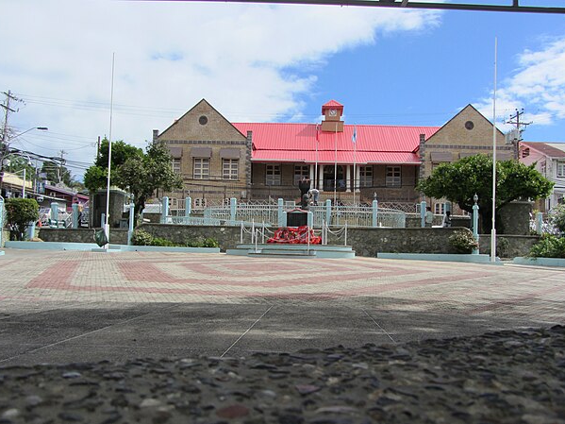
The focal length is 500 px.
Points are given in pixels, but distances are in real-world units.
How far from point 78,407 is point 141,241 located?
73.5 feet

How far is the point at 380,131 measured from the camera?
48654mm

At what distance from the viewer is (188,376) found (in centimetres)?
291

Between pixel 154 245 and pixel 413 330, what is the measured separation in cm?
1964

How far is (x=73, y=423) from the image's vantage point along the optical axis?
2.16 meters

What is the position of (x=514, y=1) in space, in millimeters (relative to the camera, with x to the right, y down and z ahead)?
(3364, -3050, 7230)

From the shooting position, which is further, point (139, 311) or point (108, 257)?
point (108, 257)

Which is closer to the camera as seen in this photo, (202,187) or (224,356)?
(224,356)

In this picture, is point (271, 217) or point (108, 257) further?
point (271, 217)

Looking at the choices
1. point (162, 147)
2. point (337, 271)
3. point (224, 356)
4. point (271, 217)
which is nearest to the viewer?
point (224, 356)

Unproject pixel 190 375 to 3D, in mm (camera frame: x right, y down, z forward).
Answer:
(-548, 967, 2931)

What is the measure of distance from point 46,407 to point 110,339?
105 inches

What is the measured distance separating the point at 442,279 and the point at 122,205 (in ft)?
73.1

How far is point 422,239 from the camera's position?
24.7m

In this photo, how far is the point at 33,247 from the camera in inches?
861

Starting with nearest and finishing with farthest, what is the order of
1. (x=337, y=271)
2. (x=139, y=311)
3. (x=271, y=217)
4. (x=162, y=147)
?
(x=139, y=311) → (x=337, y=271) → (x=271, y=217) → (x=162, y=147)

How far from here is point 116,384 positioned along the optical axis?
2694mm

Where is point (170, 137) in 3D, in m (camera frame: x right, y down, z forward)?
(-9.83, -6.53, 43.29)

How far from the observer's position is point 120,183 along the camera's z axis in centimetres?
2943

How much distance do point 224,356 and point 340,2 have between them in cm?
512

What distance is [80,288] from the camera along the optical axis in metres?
9.10

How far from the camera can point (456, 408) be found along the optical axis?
2452 millimetres

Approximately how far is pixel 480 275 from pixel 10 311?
1133cm
